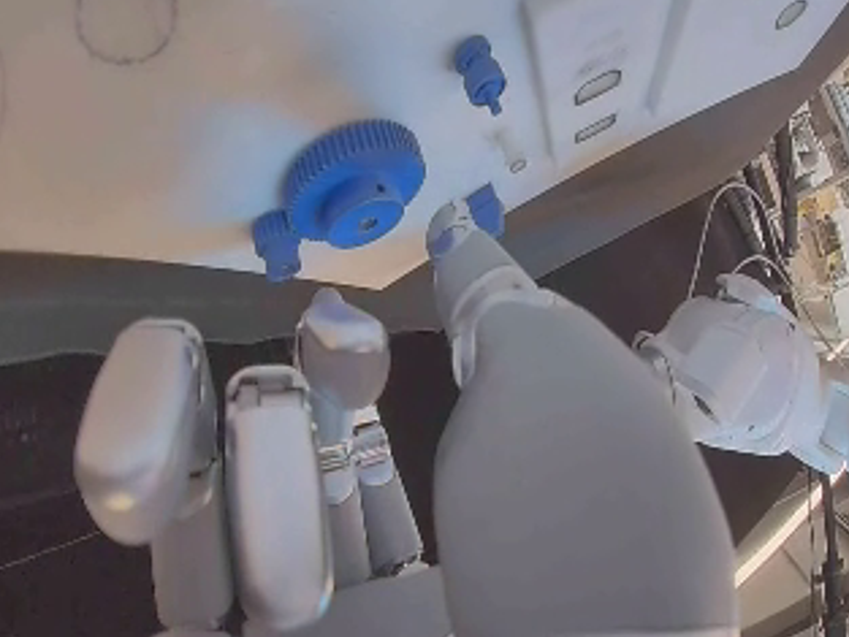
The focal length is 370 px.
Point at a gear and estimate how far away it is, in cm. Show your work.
Pixel: (353, 188)
Edge pixels: (287, 218), (418, 153)
Size in pixels = √((418 - 287)² + (218 - 153)²) = 146 px
Physical size ≈ 5.7 cm
Depth = focal length · physical size / size in pixels = 370 · 5.7 / 146 = 14.4 cm
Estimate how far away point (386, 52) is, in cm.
9.9
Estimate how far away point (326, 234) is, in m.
0.15
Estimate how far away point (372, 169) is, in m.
0.13
